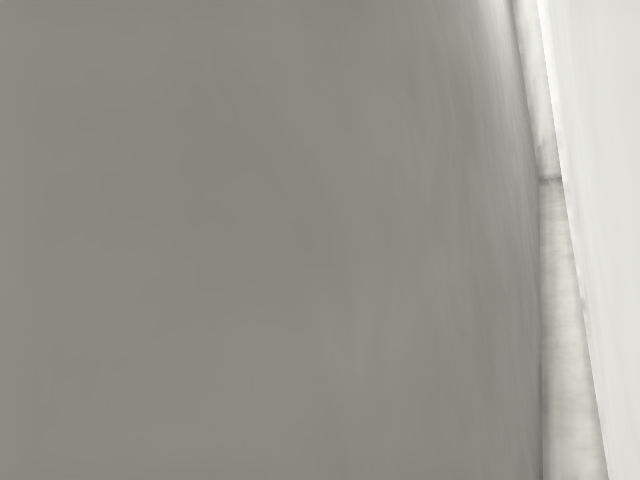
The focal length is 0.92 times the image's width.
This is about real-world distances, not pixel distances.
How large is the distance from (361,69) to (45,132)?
1.510 feet

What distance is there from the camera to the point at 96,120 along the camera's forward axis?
0.846 feet

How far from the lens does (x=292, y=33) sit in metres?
0.475

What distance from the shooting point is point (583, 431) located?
7.037 ft

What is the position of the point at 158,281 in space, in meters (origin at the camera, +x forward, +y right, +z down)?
(0.282, -0.077, 0.020)

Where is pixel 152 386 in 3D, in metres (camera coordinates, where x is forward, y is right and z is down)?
(0.269, -0.076, 0.066)

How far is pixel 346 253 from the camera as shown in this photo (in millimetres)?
524

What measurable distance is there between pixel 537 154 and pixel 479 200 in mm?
4480

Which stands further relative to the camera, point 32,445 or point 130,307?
point 130,307

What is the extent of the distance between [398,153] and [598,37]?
1.763ft

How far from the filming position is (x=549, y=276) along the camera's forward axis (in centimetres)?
348.3

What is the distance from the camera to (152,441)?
0.264 meters

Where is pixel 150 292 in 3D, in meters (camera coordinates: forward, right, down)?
(0.276, -0.079, 0.024)

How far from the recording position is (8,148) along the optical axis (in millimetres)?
214

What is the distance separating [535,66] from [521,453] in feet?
14.828

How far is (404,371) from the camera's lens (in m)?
0.642

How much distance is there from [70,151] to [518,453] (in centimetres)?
146.7

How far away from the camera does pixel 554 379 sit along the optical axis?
98.15 inches

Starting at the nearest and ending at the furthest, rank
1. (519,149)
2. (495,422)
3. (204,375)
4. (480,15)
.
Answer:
(204,375) < (495,422) < (480,15) < (519,149)

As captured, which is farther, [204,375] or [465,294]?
[465,294]

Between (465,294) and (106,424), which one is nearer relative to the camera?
(106,424)

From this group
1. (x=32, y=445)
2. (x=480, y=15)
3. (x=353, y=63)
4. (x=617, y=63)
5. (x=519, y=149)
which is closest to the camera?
(x=617, y=63)

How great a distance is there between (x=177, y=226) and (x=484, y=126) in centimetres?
156.1
